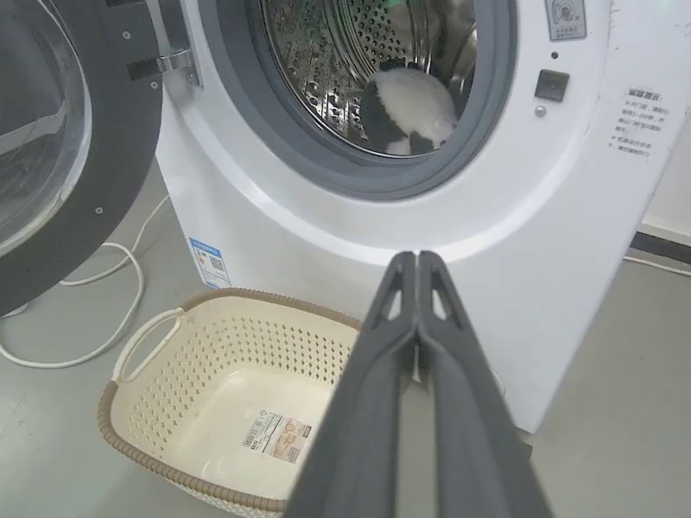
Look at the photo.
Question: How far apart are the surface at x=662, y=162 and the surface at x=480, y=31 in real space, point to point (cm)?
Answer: 17

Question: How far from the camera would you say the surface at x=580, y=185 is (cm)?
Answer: 32

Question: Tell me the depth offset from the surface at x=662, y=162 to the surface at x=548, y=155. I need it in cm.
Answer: 6

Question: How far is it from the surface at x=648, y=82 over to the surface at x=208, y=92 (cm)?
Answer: 47

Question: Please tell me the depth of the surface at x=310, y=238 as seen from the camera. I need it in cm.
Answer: 57

